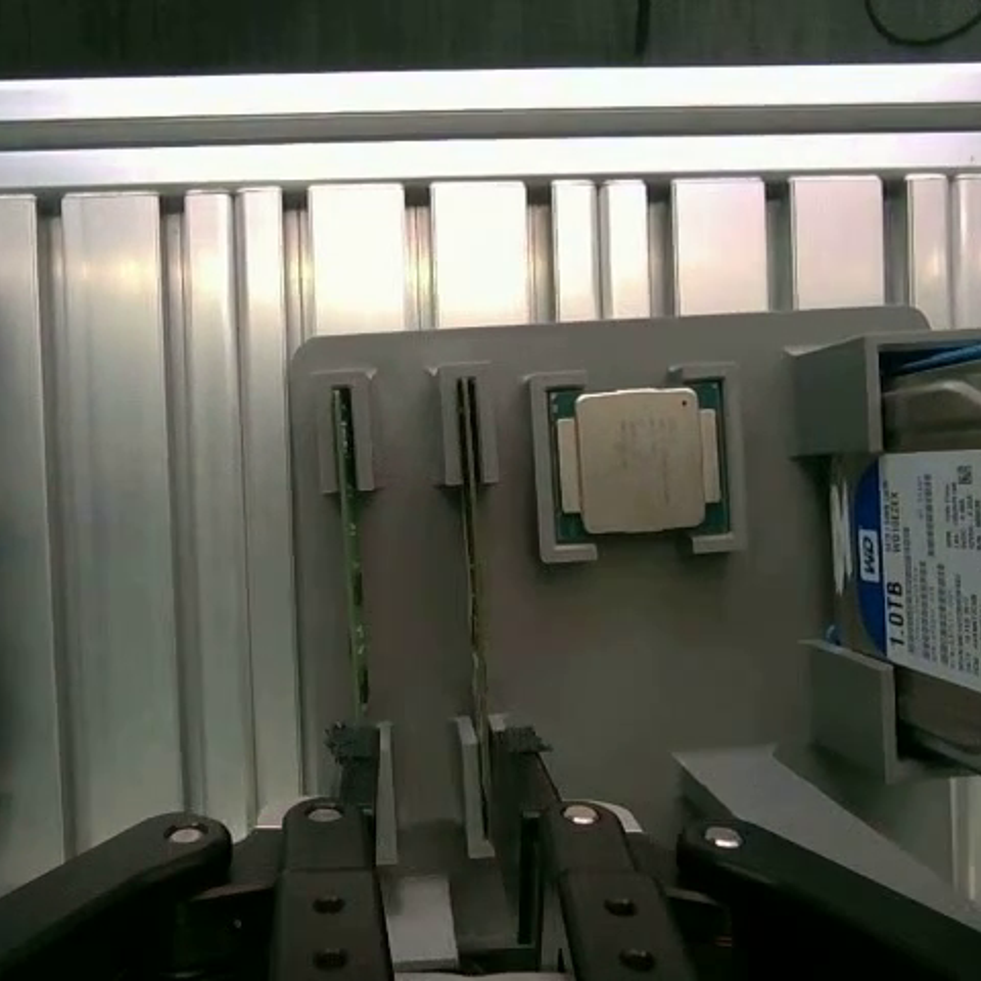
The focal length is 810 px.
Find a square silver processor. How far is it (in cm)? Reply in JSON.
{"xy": [638, 434], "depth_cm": 24.4}
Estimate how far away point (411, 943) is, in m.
0.231
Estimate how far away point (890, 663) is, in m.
0.228
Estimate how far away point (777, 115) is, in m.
0.267
